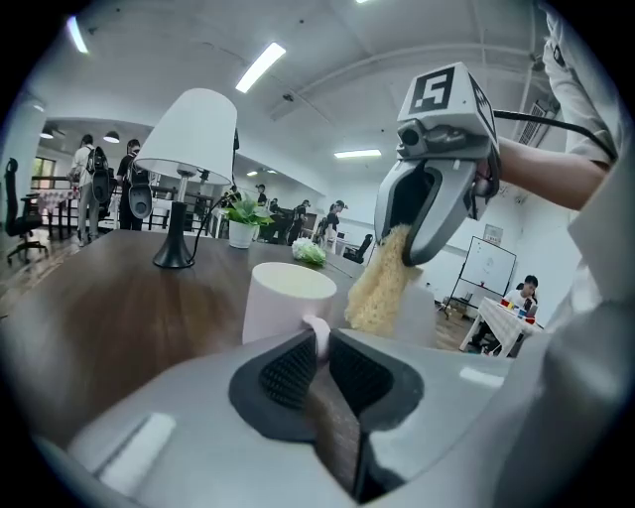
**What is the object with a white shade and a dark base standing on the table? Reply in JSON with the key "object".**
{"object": "table lamp"}

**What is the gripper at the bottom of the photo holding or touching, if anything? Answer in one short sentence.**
It is gripping the handle of a pale mug.

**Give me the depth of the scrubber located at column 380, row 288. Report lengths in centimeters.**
Around 10.9 cm.

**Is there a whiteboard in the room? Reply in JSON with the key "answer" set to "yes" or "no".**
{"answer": "yes"}

